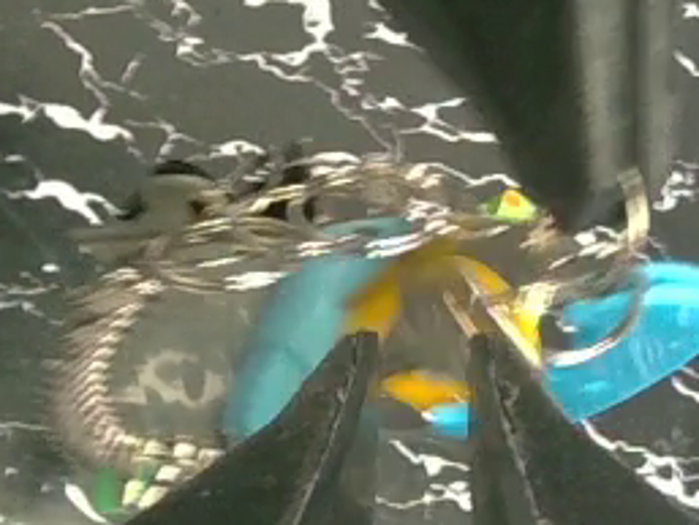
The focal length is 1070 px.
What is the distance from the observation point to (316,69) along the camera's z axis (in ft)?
1.655

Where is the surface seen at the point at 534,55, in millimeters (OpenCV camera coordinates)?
(26, -29, 145)

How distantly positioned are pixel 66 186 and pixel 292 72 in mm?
121

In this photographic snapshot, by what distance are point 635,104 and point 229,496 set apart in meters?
0.083

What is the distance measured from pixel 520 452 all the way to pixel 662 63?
6.8 centimetres

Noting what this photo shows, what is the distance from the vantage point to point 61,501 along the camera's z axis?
408mm

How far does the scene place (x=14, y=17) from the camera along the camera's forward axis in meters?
0.449

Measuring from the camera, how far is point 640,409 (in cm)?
53.5

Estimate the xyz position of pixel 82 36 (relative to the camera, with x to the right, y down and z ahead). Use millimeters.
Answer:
(-113, -96, 460)

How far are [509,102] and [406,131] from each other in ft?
1.216

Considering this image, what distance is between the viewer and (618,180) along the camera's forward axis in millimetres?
144

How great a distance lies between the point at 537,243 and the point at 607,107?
0.085 feet

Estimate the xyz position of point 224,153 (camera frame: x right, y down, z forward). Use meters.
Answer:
(-0.054, -0.048, 0.474)

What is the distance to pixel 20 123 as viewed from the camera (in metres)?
0.439

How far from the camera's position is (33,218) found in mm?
431

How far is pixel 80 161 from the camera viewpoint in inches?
17.53

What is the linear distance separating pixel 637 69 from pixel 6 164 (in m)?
0.339

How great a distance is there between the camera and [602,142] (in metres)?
0.141
